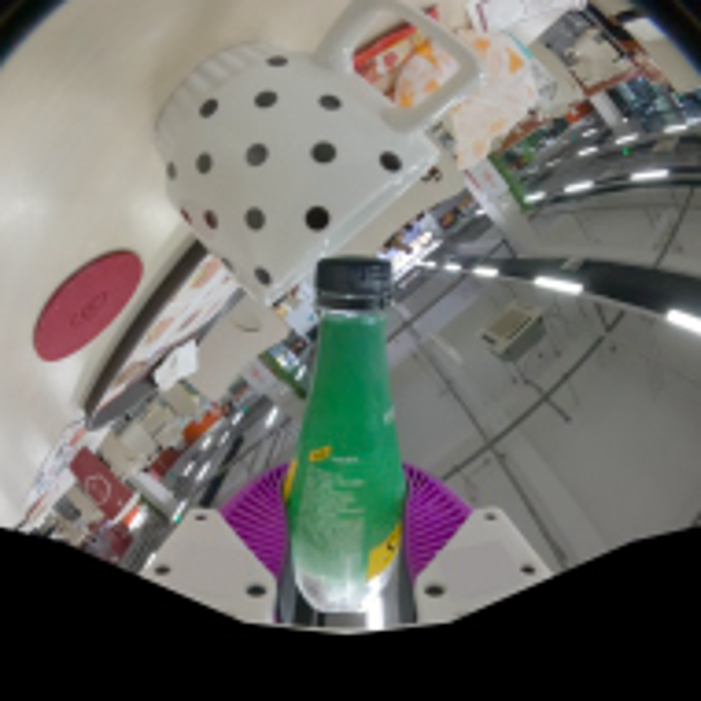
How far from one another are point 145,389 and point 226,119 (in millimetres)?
443

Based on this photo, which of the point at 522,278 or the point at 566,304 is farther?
the point at 522,278

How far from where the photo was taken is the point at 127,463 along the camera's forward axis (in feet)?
10.010

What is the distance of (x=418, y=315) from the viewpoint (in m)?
7.365

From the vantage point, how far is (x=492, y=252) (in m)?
6.600

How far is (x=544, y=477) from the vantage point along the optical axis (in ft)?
8.753

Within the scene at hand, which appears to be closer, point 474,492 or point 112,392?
point 112,392

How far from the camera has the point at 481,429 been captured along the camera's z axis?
369.8cm

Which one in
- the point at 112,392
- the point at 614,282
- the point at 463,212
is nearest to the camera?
the point at 112,392

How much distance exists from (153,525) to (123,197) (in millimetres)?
9022

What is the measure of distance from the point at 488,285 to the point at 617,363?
3579 millimetres

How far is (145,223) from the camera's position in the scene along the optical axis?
13.3 cm

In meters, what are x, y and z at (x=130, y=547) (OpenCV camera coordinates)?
(-5.408, 4.955, 5.293)

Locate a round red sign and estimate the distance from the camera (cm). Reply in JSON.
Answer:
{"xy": [90, 300], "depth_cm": 13.6}

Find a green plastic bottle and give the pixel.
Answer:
[352,429]

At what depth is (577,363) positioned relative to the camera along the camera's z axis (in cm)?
341.8

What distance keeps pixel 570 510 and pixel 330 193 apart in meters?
3.304

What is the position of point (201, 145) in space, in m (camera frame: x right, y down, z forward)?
(-0.046, -0.063, 0.076)

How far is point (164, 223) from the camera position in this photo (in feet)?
0.493
